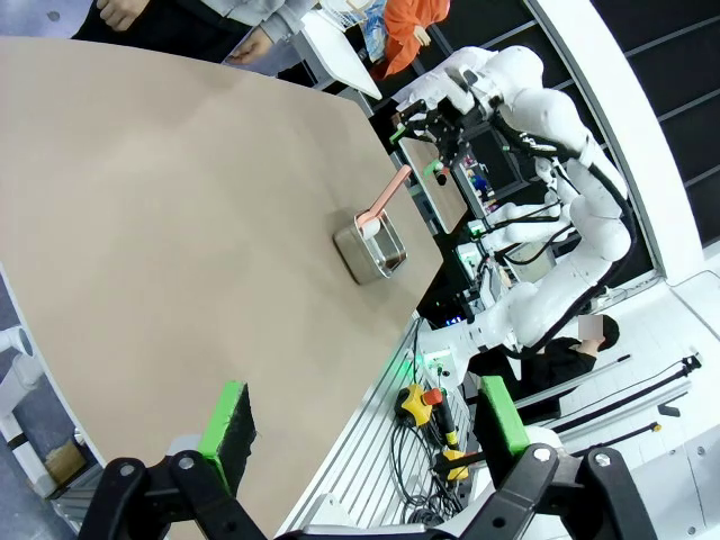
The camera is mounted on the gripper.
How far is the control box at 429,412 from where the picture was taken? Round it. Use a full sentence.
Seen from the camera, the control box at 429,412 lies at a depth of 94cm.
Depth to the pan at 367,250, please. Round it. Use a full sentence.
Relative to the camera, the pan at 367,250 sits at a depth of 68cm.
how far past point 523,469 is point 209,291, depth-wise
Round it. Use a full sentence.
With point 523,469 set to zero depth, point 209,291 sits at 32cm.
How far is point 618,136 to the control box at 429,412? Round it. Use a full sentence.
Between point 618,136 and the control box at 429,412, the distance is 441cm.
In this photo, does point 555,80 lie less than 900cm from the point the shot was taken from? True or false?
true
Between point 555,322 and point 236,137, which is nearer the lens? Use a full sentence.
Depth-wise, of point 236,137 and point 555,322, the nearer is point 236,137.
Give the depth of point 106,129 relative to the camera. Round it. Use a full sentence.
Point 106,129 appears at a camera distance of 36cm.
